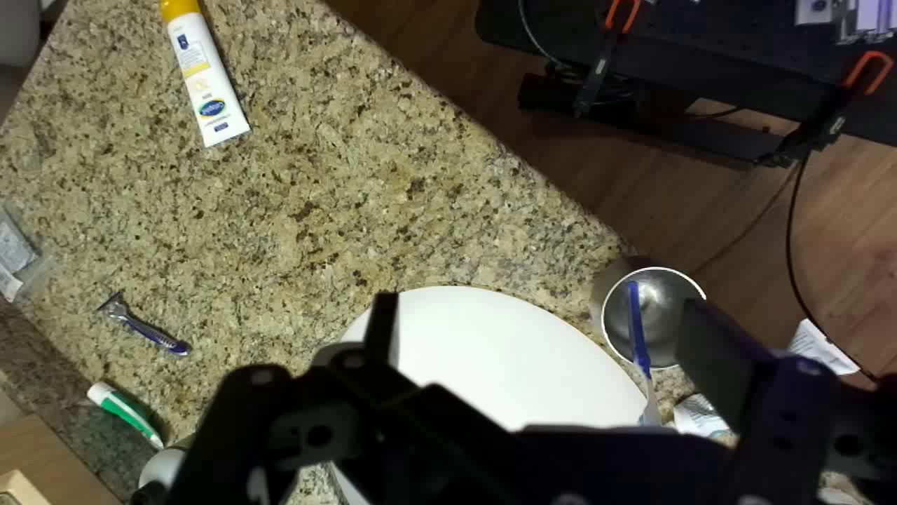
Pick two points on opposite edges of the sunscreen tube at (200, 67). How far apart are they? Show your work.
Real size ≈ 4.9 cm
Opposite edges: (182, 74), (221, 61)
Apparent size = √((221 - 182)² + (74 - 61)²) = 41 px
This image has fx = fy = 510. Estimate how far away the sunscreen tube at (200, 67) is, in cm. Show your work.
Depth = focal length × real size / apparent size = 510 × 4.9 / 41 = 61.0 cm
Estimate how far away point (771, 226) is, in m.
1.30
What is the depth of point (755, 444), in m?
0.08
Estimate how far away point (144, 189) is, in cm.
63.3
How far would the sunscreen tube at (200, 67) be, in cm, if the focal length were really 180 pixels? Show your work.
Depth = focal length × real size / apparent size = 180 × 4.9 / 41 = 21.5 cm
